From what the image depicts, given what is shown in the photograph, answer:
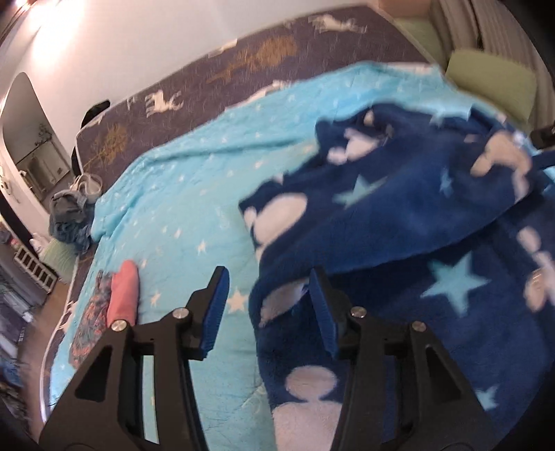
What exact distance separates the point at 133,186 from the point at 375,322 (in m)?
0.912

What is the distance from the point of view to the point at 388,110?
0.255m

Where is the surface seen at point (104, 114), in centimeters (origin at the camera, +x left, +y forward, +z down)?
(91.5, 80.1, -59.2)

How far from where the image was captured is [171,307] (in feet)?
0.758

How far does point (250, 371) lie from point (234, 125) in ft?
2.140

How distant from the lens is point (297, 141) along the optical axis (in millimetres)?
536

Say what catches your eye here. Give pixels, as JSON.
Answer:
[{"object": "green pillow", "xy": [492, 83]}, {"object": "light-blue star quilt", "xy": [180, 194]}]

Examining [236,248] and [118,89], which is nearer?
[236,248]

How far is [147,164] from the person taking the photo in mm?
742

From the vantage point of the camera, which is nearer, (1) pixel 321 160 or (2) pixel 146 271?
(1) pixel 321 160

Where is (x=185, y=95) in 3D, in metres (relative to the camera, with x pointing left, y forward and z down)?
(0.382, 0.789, -0.571)

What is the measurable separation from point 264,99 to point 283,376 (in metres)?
0.724

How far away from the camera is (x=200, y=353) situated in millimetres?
63

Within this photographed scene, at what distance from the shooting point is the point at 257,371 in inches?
5.57

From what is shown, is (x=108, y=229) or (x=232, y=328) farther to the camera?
(x=108, y=229)

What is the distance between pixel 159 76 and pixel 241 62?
1.596 feet

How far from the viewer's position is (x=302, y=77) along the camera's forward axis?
0.658m

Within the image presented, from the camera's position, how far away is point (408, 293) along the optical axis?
4.24 inches
